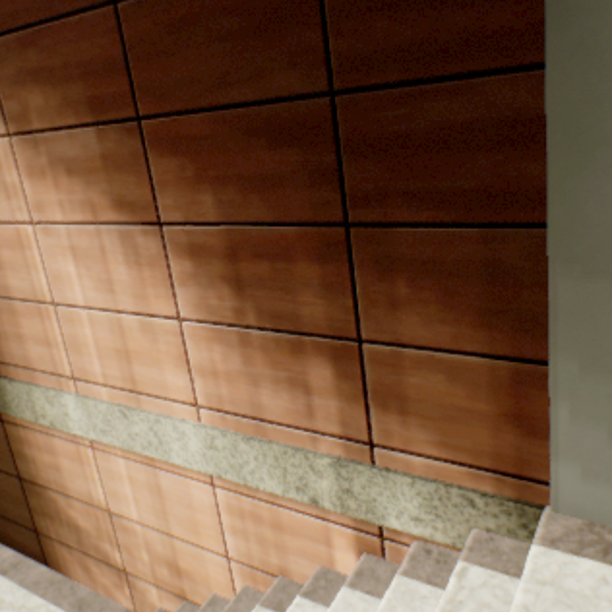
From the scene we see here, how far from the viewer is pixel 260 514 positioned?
3.36 metres

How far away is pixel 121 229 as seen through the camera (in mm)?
3089

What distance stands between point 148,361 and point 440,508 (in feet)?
5.47

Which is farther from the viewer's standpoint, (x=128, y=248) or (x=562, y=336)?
(x=128, y=248)

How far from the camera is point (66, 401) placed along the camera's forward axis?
388cm

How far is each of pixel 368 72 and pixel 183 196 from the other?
1.06m

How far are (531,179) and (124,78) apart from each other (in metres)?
1.80

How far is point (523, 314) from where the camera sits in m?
2.23

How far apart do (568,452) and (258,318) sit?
1.35 metres

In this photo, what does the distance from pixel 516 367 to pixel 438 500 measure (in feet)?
2.39

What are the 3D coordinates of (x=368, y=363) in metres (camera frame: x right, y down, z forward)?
(0.26, 0.23, 2.64)

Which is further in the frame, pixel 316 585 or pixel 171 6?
pixel 316 585

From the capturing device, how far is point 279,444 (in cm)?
306

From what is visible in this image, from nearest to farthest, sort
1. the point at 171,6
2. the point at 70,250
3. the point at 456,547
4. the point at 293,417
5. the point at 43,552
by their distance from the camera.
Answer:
1. the point at 171,6
2. the point at 456,547
3. the point at 293,417
4. the point at 70,250
5. the point at 43,552

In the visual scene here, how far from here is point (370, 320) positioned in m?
2.55

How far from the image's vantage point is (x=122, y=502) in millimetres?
4025

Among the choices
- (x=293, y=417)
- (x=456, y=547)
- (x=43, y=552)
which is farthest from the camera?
(x=43, y=552)

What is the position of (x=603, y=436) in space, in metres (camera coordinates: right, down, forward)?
(1.01, 0.44, 2.23)

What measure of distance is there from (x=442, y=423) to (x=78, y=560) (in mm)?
3384

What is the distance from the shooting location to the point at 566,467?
92.1 inches

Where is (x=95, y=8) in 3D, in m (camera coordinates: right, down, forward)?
(-0.94, -1.33, 2.64)

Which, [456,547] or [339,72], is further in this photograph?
[456,547]

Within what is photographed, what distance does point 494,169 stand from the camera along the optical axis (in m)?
2.08
